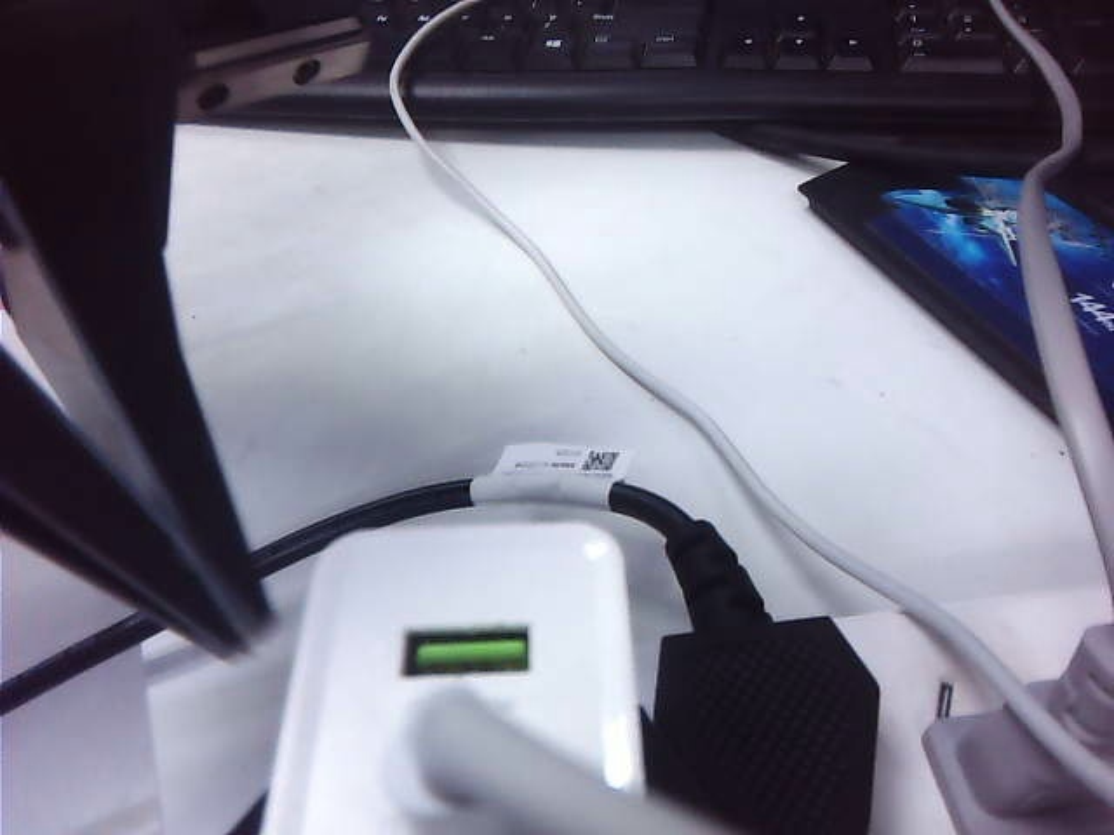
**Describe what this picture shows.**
A white desk holds plugs, a white charger with a green port, several cables, a black keyboard and a flat item with a blue printed design.

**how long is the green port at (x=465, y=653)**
About 12 millimetres.

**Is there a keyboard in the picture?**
Yes, there is a keyboard in the picture.

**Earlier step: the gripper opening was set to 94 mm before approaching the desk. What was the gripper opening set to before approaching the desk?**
The gripper opening was set to 94 mm.

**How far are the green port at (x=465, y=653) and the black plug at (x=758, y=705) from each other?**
About 65 millimetres.

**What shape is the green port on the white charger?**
A thin rectangle

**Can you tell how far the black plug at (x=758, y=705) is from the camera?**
About 124 millimetres.

